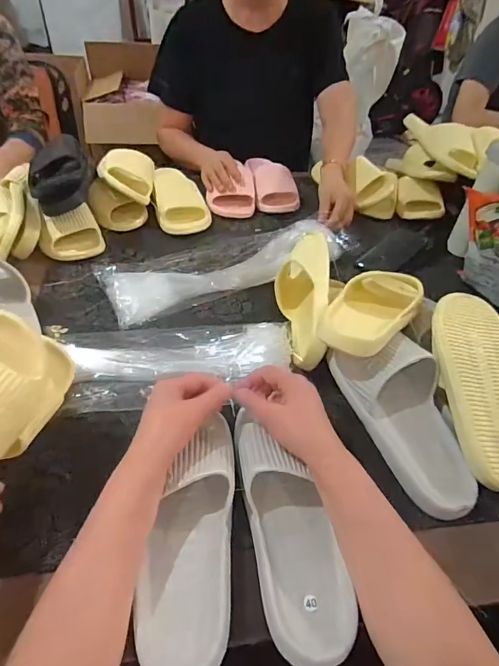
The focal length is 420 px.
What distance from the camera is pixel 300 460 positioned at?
43.5 cm

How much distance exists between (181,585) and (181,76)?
1.091 meters

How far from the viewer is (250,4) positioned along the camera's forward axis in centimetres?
89.1

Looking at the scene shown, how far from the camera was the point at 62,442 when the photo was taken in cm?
48.4

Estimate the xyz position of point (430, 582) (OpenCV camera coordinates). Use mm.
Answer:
(154, 212, 358)

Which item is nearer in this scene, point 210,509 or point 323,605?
point 323,605

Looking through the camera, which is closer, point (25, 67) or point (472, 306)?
point (472, 306)

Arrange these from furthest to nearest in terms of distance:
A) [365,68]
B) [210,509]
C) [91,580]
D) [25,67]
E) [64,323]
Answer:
1. [365,68]
2. [25,67]
3. [64,323]
4. [210,509]
5. [91,580]

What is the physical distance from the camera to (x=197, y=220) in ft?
2.798

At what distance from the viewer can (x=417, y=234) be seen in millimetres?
845

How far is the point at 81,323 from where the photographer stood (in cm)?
64.2

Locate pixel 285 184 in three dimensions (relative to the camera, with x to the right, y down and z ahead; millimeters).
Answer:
(82, -335, 953)

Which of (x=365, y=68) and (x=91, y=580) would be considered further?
(x=365, y=68)

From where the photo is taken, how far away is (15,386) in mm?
391

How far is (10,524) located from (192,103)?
1.012 metres

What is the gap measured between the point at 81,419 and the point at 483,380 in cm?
48.8

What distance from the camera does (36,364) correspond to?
42.2 cm

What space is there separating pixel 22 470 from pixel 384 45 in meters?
2.590

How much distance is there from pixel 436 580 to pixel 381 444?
15.6 cm

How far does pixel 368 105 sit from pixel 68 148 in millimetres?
2196

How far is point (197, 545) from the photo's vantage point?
41.2 centimetres

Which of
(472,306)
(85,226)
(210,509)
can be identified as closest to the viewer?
(210,509)

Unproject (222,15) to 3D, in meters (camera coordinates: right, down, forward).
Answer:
(-0.062, -0.723, 0.960)
